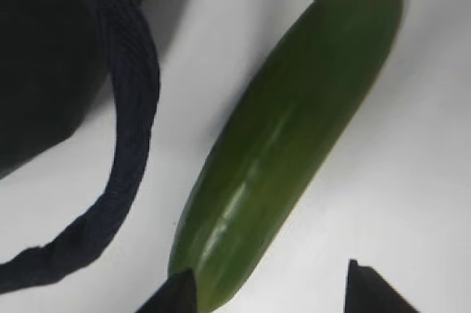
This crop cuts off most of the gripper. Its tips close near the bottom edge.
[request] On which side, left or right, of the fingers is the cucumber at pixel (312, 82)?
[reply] right
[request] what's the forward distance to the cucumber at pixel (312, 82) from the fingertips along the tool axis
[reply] 8.8 centimetres
